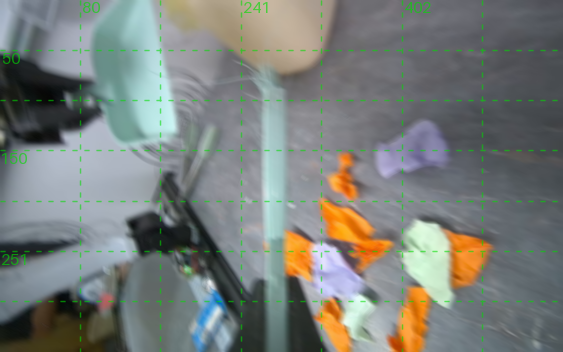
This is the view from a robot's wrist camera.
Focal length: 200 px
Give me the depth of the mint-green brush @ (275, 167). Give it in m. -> I'd estimate 0.083 m.
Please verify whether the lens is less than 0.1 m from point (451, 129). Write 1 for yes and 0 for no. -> 0
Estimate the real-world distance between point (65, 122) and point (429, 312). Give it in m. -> 0.494 m or so.
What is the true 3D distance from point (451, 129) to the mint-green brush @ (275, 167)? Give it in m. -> About 0.279 m.
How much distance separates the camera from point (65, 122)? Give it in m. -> That's 0.249 m.
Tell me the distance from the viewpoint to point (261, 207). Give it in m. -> The camera is 0.417 m from point (261, 207).
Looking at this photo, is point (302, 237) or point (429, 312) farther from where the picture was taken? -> The farther one is point (302, 237).
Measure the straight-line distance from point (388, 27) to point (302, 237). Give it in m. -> Around 0.354 m, point to point.
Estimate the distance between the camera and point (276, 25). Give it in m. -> 0.302 m or so.
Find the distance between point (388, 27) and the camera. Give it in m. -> Estimated at 0.321 m.
